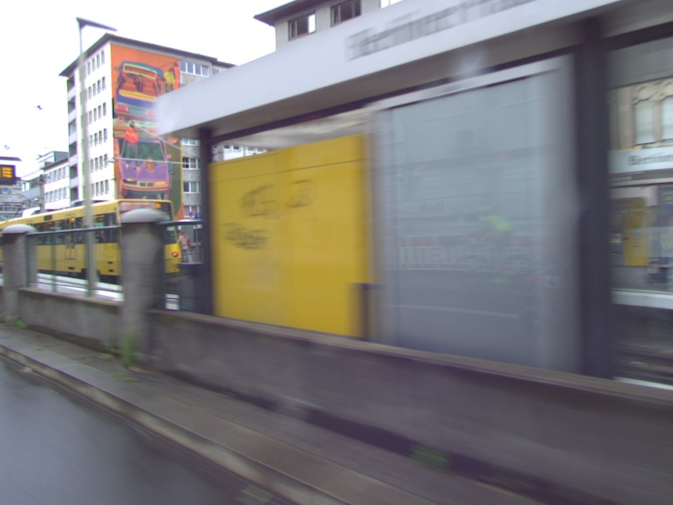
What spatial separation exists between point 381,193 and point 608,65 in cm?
162

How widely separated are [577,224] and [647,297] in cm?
49

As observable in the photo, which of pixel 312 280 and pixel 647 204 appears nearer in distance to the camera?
pixel 647 204

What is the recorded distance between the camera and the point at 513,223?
3.00 metres

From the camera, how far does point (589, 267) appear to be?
2693 millimetres

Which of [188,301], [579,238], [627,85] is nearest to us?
[627,85]

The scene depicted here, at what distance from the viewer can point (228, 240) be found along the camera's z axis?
506 centimetres

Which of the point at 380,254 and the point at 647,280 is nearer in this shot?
the point at 647,280

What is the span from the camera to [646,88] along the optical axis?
2.50 m

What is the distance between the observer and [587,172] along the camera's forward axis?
267cm

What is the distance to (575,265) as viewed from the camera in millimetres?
2731

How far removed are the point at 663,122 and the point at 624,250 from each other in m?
0.64

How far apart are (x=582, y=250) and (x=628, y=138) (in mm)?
608

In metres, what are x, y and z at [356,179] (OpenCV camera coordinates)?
(0.16, -0.55, 3.89)

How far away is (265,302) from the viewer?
16.6 metres

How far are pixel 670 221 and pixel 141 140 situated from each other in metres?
59.6

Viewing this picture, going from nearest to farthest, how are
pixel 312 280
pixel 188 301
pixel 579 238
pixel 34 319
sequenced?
pixel 579 238 → pixel 312 280 → pixel 34 319 → pixel 188 301

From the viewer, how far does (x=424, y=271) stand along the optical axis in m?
3.39

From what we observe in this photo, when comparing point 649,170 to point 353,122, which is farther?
point 353,122

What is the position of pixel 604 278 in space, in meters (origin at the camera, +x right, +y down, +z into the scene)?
(1.42, 0.13, 2.66)

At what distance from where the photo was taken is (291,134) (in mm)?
5699

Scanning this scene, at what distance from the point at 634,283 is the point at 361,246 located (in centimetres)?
188

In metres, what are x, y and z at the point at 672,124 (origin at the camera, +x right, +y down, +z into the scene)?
(1.66, -0.61, 2.43)
